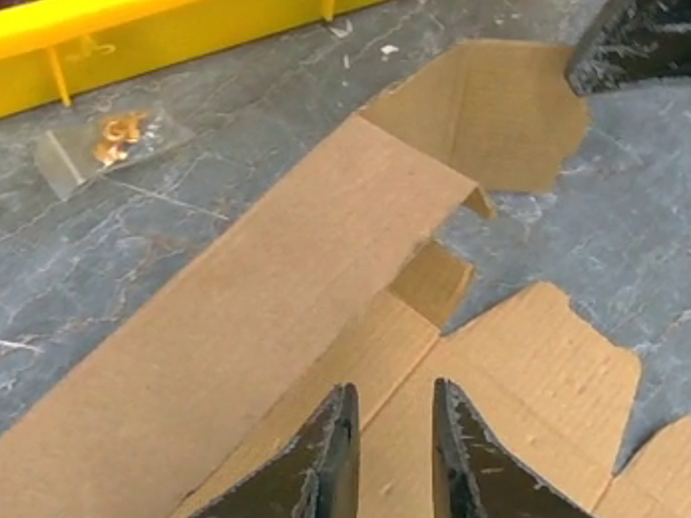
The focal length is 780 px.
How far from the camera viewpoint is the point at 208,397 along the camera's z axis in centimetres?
19.9

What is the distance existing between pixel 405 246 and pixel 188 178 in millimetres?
144

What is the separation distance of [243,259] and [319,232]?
0.02 metres

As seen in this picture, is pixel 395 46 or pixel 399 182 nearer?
pixel 399 182

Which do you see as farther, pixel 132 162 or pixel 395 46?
pixel 395 46

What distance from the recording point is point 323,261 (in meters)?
0.22

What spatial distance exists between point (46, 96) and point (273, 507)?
289 millimetres

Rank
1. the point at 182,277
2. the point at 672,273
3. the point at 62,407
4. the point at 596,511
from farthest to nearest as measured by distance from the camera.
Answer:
the point at 672,273 > the point at 596,511 > the point at 182,277 > the point at 62,407

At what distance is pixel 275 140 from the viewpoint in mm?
354

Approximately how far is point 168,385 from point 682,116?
1.021ft

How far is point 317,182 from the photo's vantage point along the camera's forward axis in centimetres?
24.0

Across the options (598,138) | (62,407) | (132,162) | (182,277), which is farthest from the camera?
(598,138)

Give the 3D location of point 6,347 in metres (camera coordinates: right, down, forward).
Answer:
(-0.125, 0.033, 0.297)

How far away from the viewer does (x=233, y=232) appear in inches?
9.04

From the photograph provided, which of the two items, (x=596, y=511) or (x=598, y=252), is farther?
(x=598, y=252)

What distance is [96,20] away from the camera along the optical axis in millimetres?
297

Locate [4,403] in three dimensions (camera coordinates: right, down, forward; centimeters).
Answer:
(-12.2, 5.2, 28.8)

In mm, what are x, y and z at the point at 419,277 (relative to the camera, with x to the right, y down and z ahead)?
(30, 8, 312)

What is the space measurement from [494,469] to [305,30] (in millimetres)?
318

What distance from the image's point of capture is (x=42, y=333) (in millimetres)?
301

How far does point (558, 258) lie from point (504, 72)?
104 mm

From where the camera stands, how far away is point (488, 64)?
274mm

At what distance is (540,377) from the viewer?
12.31 inches
